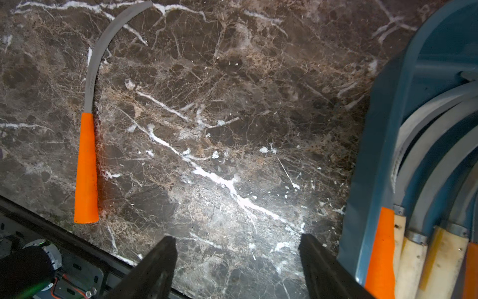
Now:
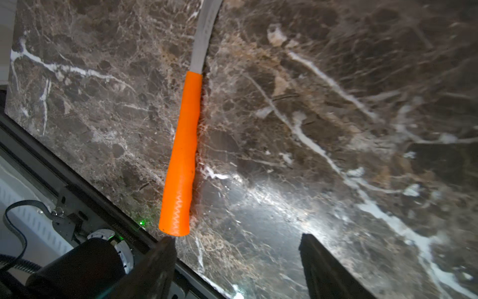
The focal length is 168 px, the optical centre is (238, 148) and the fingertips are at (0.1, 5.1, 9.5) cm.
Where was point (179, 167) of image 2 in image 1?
[83, 174]
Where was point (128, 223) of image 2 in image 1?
[58, 231]
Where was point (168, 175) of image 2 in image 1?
[77, 182]
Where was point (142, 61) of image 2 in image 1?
[56, 111]
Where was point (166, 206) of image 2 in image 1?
[78, 205]
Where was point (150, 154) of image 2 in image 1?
[69, 172]
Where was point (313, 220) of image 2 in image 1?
[173, 188]
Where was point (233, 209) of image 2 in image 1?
[127, 196]
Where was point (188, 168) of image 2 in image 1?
[89, 173]
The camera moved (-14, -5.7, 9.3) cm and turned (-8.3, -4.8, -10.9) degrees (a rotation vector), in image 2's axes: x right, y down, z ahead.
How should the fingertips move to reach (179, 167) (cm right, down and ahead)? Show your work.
Match in image 1: (83, 174)
Lens distortion: small
With the camera's turn undone = (83, 174) rotated by (8.3, 4.8, 10.9) degrees = (107, 122)
Shift in x = 107 - 179 = -72 px
Pixels from centre = 107 - 238 = -131 px
Depth = (focal length · move right - pixels from centre · move ahead) / shift = (168 · (-14) - (-131) · 9.3) / (-72) = (-2352 - (-1218.3)) / (-72) = -1133.7 / (-72) = 15.7 cm
Right of the camera ≈ -5.5 cm
Down from the camera ≈ 1.6 cm
From the fingertips = (right, down, depth) - fingertips = (-5.5, 1.6, 15.7) - (0.1, 5.1, 9.5) = (-5.6, -3.5, 6.2) cm
Between the fingers? no
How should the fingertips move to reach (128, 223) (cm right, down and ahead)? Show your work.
Match in image 1: (58, 231)
Lens distortion: small
With the camera's turn undone = (58, 231) rotated by (8.3, 4.8, 10.9) degrees = (84, 168)
Shift in y = 168 - 223 = -55 px
Pixels from centre = 168 - 148 = 20 px
Depth = (focal length · move down - pixels from centre · move ahead) / shift = (168 · (-5.7) - 20 · 9.3) / (-55) = (-957.6 - 186) / (-55) = -1143.6 / (-55) = 20.8 cm
Right of the camera ≈ -13.7 cm
Down from the camera ≈ 8.6 cm
From the fingertips = (right, down, depth) - fingertips = (-13.7, 8.6, 20.8) - (0.1, 5.1, 9.5) = (-13.8, 3.5, 11.3) cm
Between the fingers? no
